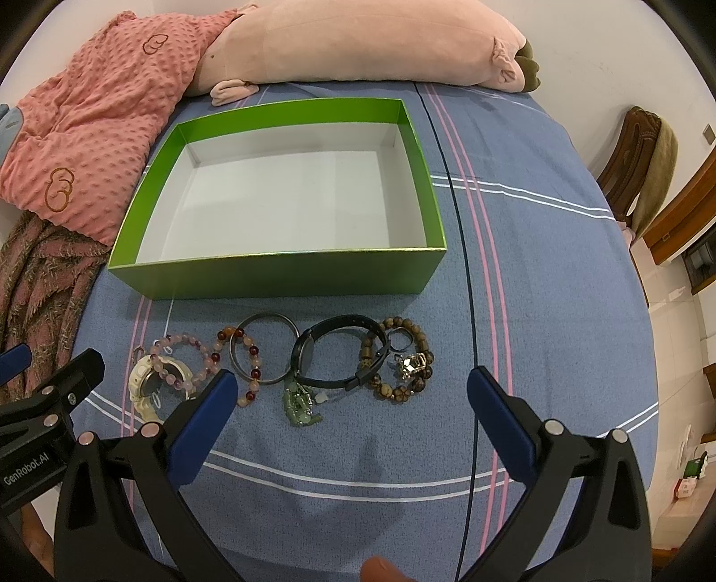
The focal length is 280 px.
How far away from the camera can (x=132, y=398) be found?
0.17 m

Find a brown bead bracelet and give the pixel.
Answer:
(402, 365)

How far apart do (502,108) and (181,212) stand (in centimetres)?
57.7

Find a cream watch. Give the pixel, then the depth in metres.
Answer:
[143,381], 0.169 metres

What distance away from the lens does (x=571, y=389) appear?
203 millimetres

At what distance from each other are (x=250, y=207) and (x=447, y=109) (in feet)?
1.19

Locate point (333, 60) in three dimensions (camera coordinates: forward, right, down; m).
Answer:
(0.336, -0.033, -0.385)

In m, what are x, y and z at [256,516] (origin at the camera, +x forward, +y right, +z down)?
(0.161, -0.080, 0.186)

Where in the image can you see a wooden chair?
[645,170]

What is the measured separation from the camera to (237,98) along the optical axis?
37.5cm

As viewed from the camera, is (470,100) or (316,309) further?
(470,100)

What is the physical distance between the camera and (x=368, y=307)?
237 mm

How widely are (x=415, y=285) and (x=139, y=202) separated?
279 mm

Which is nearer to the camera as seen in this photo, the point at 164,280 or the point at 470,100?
the point at 164,280

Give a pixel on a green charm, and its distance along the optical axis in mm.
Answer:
(302, 410), 193 mm

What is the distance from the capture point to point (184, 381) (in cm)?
18.0

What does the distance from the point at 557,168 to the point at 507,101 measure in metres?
0.21

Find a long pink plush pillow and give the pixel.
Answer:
(358, 40)

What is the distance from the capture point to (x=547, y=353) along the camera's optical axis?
219mm

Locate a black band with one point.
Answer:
[339,353]

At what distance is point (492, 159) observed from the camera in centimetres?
32.2

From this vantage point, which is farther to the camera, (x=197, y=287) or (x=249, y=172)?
(x=249, y=172)

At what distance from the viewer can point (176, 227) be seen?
267 mm
